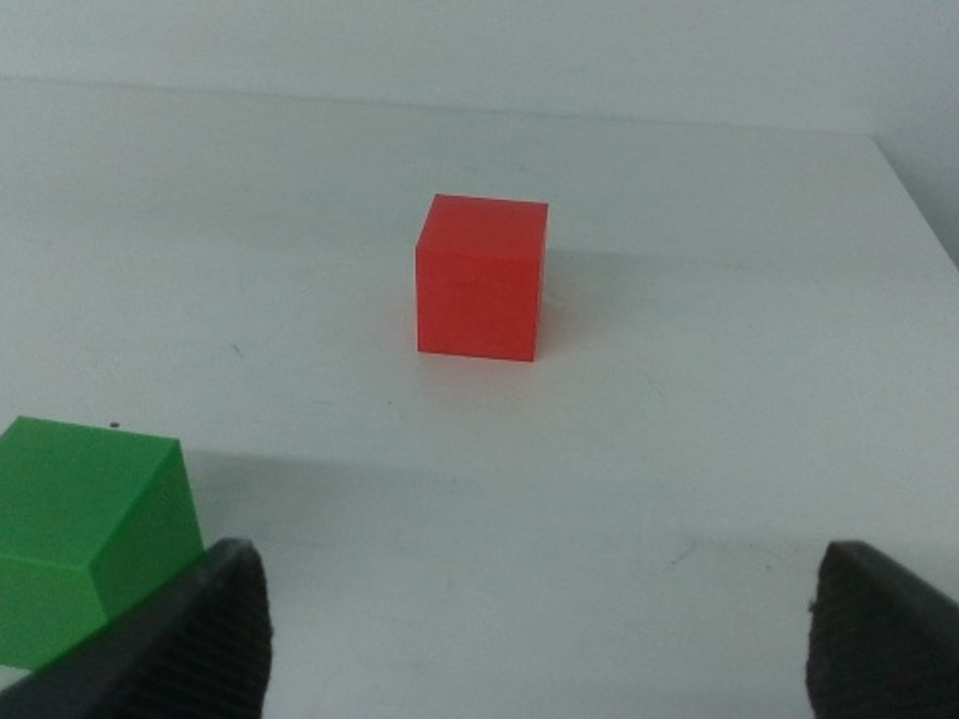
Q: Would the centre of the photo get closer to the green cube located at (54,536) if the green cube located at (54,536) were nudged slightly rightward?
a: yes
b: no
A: a
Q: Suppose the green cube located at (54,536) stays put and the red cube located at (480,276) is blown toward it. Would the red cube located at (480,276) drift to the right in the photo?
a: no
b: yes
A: a
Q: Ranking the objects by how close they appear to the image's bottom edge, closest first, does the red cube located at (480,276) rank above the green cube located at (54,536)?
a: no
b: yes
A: a
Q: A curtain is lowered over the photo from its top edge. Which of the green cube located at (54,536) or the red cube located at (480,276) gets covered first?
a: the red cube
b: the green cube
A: a
